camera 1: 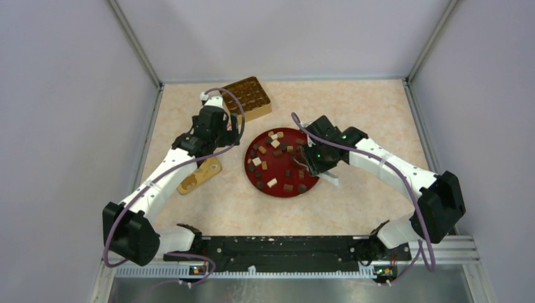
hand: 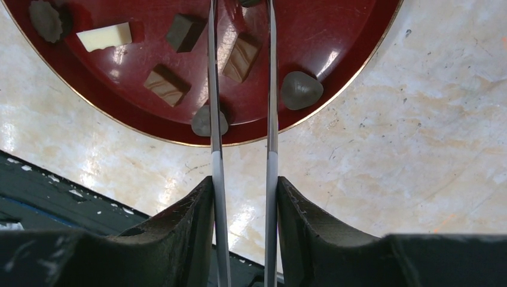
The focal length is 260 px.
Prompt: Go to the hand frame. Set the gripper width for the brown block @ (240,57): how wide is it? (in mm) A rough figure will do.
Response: 19 mm.

